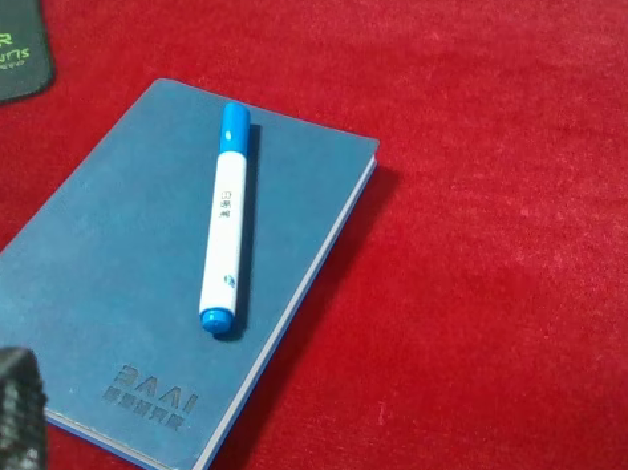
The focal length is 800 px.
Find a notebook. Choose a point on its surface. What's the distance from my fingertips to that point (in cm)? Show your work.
Where the fingertips would meet: at (352, 403), depth ≈ 12.0 cm
Notebook: at (113, 274), depth ≈ 41.1 cm
Ahead = object depth - fingertip depth = 41.1 - 12.0 = 29.1 cm
Right of the fingertips ≈ -11.1 cm
Down from the fingertips ≈ 0.8 cm
Straight-line distance = sqrt(ahead^2 + right^2 + down^2) = sqrt(29.1^2 + (-11.1)^2 + 0.8^2) = 31.2 cm
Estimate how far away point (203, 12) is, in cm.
57.2
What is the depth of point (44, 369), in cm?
37.8
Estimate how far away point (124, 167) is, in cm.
45.8
